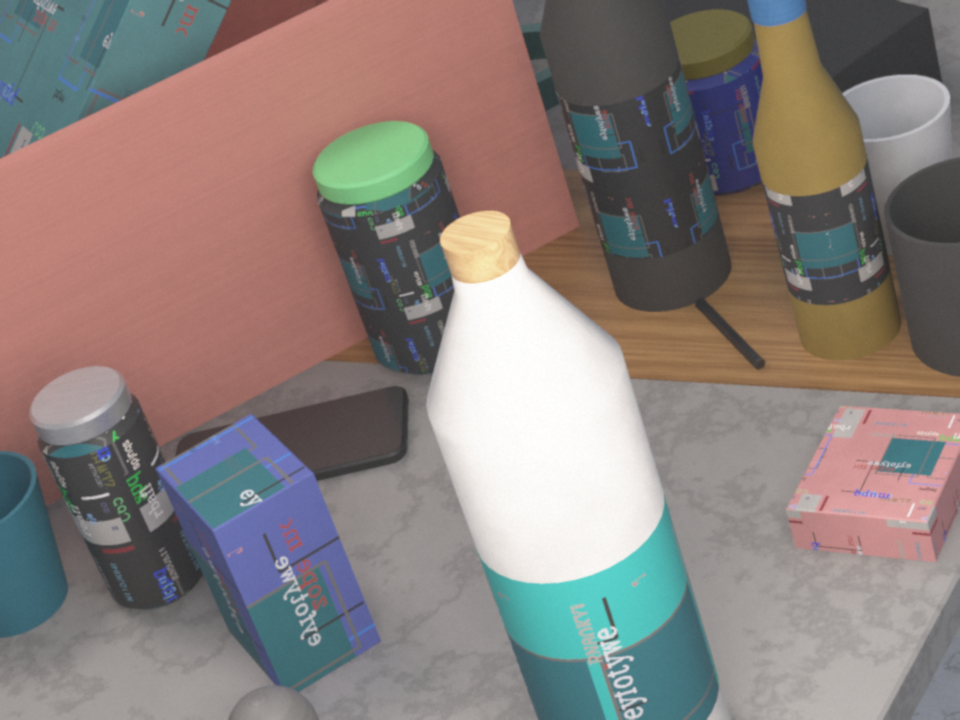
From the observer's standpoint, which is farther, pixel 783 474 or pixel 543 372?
pixel 783 474

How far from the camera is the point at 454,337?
959mm

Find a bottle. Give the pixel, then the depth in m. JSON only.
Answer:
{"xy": [820, 193], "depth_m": 1.262}

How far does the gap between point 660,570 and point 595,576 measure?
36 millimetres

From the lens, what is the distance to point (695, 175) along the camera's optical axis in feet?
4.529

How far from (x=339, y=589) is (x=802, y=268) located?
1.057ft

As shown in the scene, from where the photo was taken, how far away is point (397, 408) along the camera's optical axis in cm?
140.0

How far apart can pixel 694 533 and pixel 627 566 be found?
248mm

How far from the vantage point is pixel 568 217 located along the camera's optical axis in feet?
4.988

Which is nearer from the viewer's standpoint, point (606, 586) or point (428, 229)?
point (606, 586)

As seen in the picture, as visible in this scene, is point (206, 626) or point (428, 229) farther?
point (428, 229)

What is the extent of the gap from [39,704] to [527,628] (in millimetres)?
375

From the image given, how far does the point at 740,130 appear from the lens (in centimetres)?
147.5

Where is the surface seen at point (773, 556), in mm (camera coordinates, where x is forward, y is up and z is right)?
(1208, -104, 155)

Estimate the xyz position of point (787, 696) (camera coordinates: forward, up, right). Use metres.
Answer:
(1.122, -0.165, 0.151)

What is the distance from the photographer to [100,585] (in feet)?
4.433

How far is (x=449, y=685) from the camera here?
3.924 feet

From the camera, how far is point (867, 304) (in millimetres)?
1307
